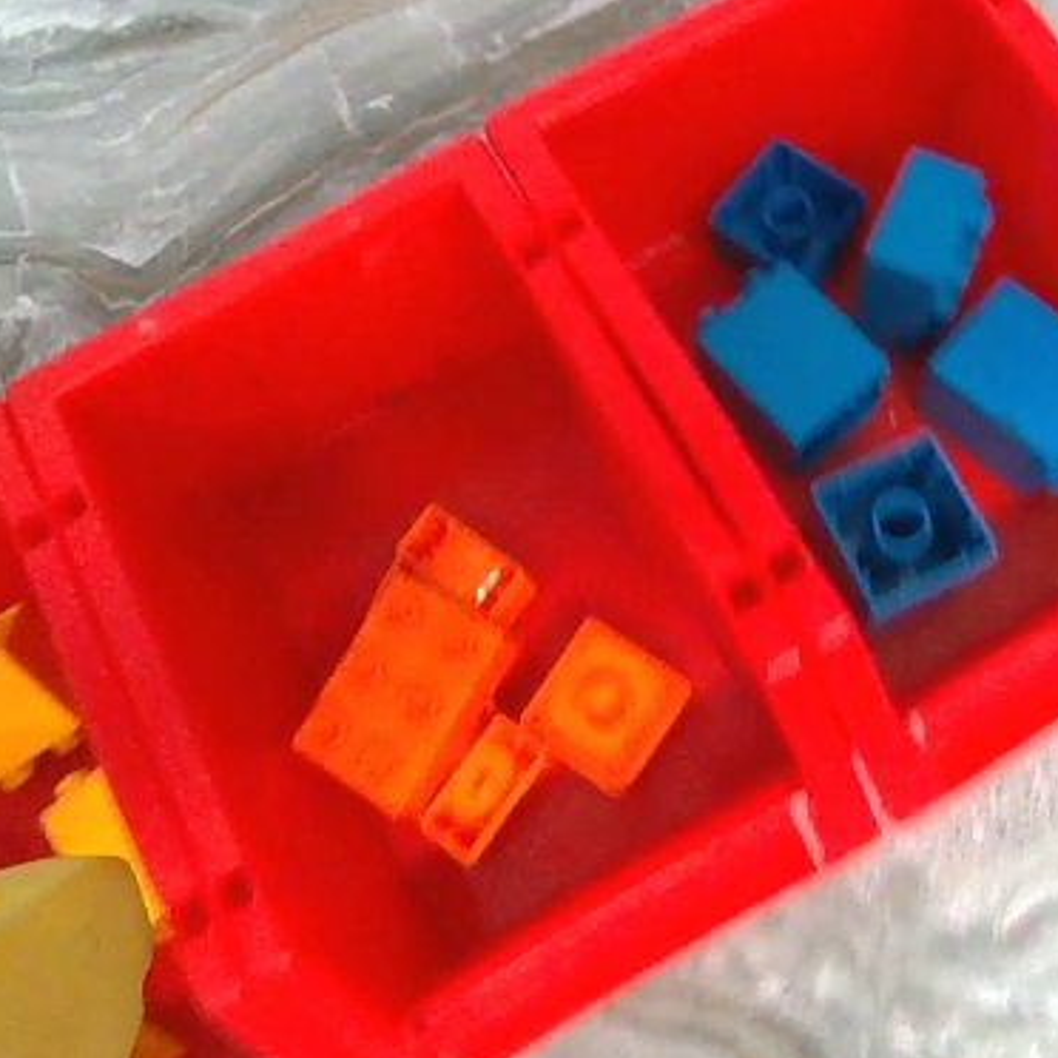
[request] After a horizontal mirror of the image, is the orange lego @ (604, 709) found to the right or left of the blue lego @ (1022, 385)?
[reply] right
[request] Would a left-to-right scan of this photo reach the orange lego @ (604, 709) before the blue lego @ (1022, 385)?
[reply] yes
